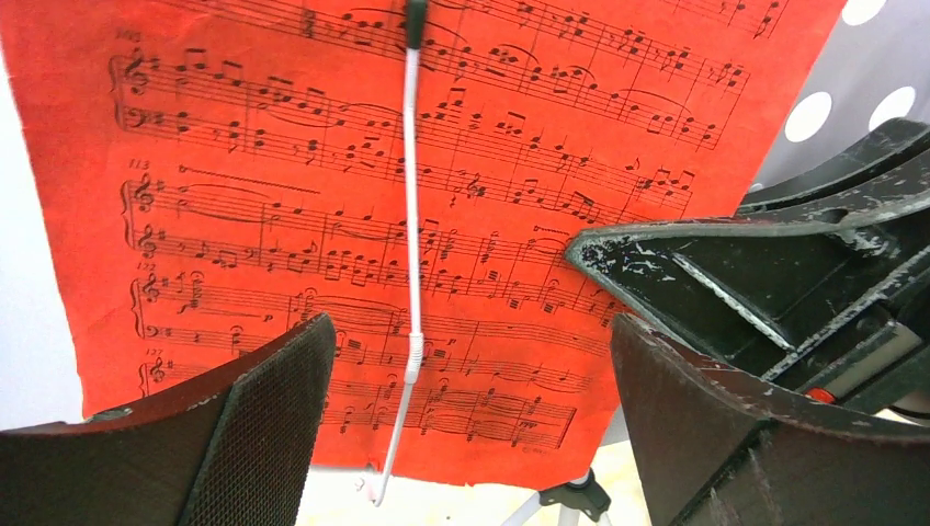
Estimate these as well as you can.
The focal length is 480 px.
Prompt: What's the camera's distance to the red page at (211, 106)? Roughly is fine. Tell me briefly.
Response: About 5 in.

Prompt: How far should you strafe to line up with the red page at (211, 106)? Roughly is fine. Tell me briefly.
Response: Close to 3 in to the left.

